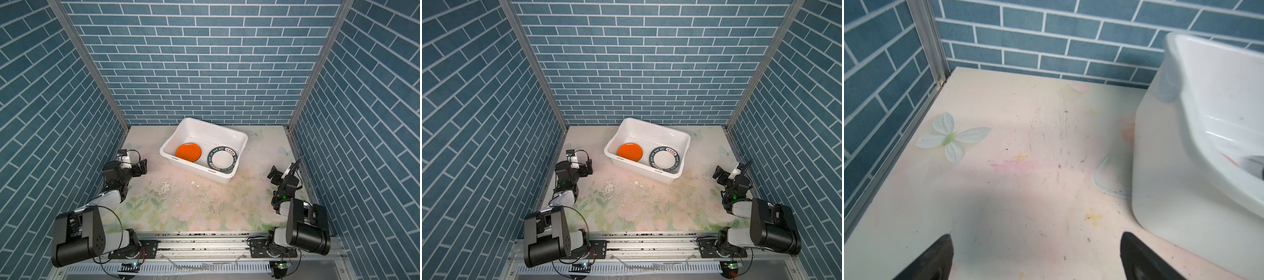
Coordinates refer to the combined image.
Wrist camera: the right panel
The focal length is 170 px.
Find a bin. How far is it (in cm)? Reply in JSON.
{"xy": [1167, 173], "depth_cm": 16.4}
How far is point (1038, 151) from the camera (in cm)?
29.3
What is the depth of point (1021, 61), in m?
0.43
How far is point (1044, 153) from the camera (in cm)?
29.0
